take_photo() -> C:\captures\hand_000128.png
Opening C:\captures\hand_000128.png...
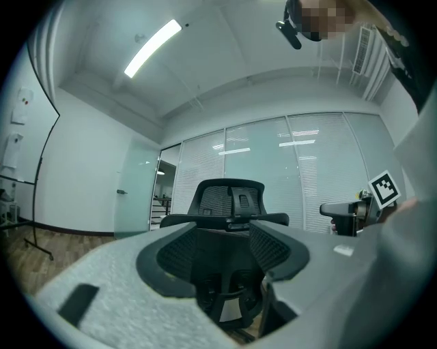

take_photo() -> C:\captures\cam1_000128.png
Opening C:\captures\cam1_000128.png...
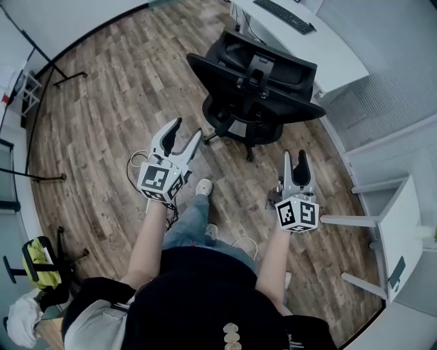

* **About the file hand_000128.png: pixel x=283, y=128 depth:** 1.37 m.
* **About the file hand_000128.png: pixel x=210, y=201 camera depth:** 0.39 m.
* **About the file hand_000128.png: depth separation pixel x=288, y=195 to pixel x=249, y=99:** 0.65 m.
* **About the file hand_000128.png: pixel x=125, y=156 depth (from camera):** 1.87 m.
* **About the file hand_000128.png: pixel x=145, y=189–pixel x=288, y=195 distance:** 3.00 m.
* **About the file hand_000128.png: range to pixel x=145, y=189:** 2.30 m.
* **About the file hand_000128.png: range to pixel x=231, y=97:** 2.02 m.
